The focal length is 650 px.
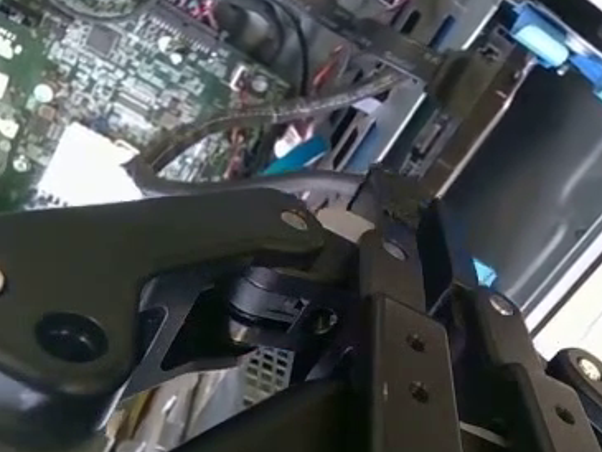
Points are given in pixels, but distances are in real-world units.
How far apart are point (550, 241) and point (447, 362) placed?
0.151 m

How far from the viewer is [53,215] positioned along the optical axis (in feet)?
0.287

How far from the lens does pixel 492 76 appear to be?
186 mm

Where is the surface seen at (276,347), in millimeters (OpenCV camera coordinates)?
(-4, 20, 110)

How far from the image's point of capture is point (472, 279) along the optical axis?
130 millimetres

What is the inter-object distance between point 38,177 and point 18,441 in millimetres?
302

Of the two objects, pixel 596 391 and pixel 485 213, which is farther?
pixel 485 213

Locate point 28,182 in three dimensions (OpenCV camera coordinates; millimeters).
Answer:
(-137, -22, 351)

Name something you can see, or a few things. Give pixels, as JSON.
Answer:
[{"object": "disk wire", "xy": [477, 83]}]

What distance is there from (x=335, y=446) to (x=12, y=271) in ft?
0.138

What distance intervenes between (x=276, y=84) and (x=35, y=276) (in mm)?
259

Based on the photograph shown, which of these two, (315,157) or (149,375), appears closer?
(149,375)

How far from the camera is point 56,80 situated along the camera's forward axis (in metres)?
0.327

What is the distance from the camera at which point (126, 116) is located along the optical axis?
334 millimetres

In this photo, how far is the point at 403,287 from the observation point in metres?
0.111

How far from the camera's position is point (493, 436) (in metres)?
0.090

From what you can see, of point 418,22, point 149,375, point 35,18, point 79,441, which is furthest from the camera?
point 35,18

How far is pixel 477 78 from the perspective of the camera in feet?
0.612
